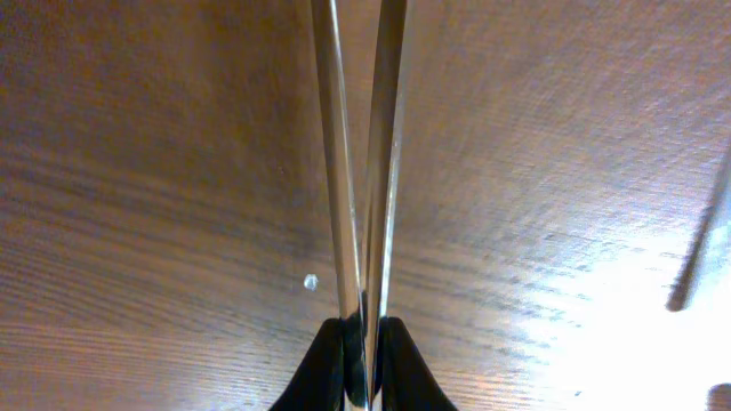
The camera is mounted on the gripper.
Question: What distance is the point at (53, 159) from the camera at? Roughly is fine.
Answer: Close to 11 centimeters.

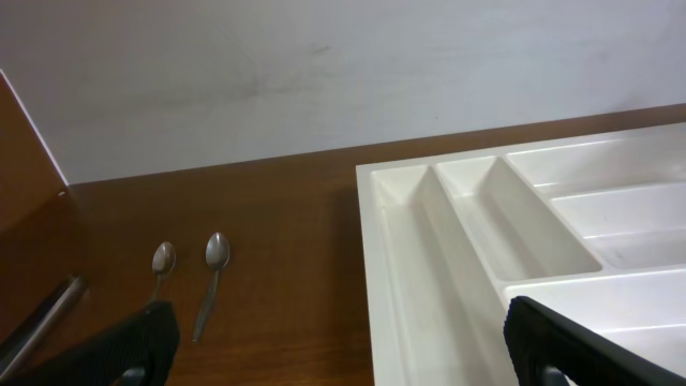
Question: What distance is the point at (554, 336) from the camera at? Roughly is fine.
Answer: Close to 7 centimeters.

